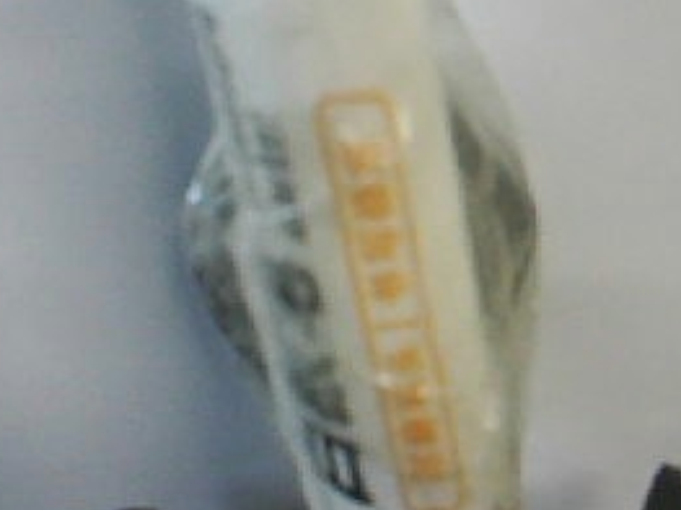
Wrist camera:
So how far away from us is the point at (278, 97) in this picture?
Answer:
3.3 inches.
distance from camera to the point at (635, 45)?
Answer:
4.3 inches.
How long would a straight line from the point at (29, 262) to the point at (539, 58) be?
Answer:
1.9 inches.
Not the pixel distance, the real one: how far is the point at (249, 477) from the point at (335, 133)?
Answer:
2.1 inches.
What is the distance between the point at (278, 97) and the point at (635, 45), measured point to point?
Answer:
1.6 inches.
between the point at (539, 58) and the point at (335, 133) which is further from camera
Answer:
The point at (539, 58).
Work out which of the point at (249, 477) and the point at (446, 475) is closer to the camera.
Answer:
The point at (446, 475).
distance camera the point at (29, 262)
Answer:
4.6 inches.
